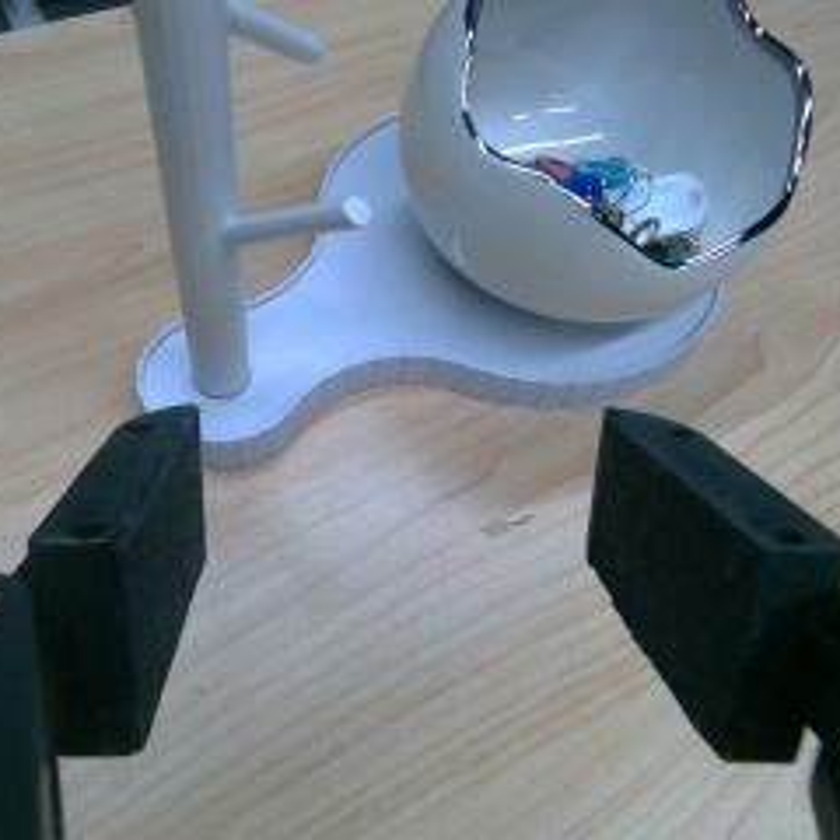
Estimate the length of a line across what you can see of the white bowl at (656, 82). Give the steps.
Physical span ≈ 13.2 cm
Edge pixels: (404, 161), (803, 161)
Span in the image = 803 - 404 = 399 px
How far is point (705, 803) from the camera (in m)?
0.211
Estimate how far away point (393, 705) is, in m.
0.220
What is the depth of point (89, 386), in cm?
27.3
